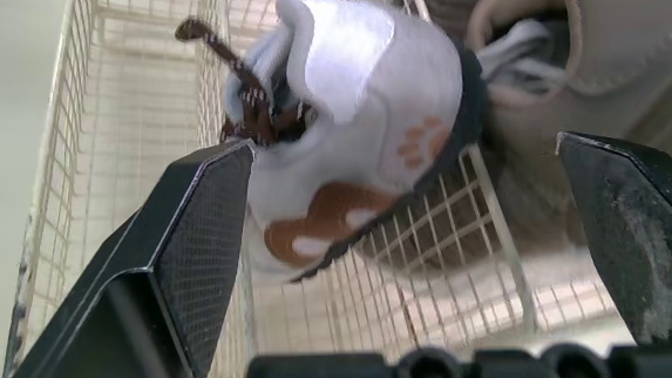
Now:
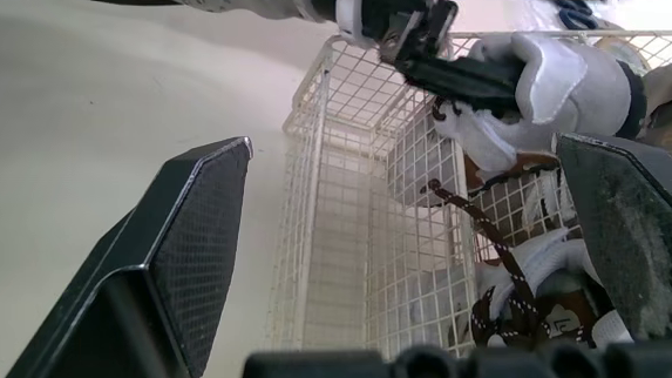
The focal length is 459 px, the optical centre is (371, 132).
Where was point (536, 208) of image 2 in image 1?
hidden
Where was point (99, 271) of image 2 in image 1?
on the gripper
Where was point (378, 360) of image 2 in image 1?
on the gripper
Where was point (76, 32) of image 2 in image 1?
out of view
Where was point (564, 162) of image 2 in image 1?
on the gripper
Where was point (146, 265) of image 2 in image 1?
on the gripper
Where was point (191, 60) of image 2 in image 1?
out of view
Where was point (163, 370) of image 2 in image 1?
on the gripper
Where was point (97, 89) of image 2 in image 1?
out of view
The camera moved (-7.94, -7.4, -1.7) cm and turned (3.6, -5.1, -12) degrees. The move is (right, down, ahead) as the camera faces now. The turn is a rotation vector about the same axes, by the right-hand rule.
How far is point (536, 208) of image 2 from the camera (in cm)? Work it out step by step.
Match in image 1: hidden, so can't triangulate
Depth ≈ 28.1 cm
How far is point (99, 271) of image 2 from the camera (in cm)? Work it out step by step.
Match in image 1: it moves with the camera, so can't triangulate
Depth ≈ 5.9 cm
